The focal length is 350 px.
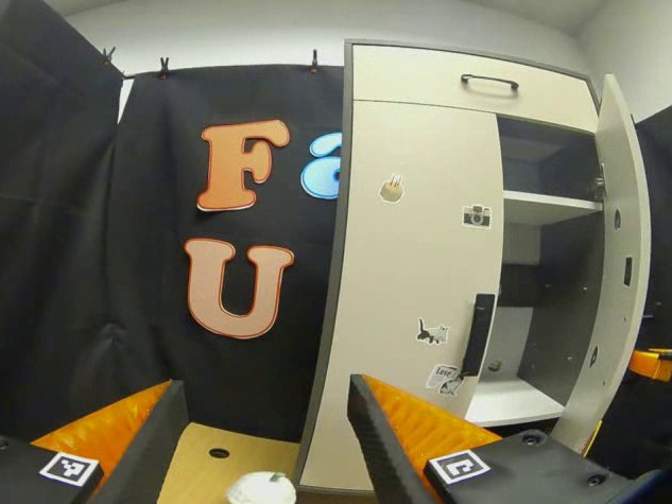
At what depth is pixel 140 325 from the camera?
968mm

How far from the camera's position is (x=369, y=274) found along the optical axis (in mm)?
514

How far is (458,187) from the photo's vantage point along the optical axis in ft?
1.667

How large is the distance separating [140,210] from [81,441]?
3.599 ft

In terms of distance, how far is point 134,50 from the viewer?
1445 mm

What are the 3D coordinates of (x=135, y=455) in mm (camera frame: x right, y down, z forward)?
(-59, 78, 77)

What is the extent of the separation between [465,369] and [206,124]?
1.090 meters

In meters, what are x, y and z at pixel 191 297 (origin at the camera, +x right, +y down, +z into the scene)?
(-0.453, 0.173, 1.002)

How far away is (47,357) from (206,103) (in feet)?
3.511

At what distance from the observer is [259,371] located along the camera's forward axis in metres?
0.988

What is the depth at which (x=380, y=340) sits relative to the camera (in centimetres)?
50.9

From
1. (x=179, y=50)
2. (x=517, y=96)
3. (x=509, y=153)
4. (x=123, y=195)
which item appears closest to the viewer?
(x=517, y=96)

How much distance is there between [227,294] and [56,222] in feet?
1.869

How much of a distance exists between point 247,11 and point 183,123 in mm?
1218

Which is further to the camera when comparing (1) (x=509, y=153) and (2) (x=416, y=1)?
(2) (x=416, y=1)

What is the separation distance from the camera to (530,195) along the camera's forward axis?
0.536 metres

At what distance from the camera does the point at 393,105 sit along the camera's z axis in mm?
525

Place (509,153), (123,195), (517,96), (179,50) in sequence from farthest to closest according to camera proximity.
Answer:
(179,50), (123,195), (509,153), (517,96)

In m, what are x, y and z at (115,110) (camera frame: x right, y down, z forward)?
(-0.781, -0.586, 0.939)

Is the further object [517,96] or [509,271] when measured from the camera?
[509,271]

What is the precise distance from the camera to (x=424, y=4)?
1.520 metres

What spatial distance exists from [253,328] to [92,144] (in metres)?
0.853

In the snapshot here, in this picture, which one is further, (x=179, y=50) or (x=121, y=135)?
(x=179, y=50)
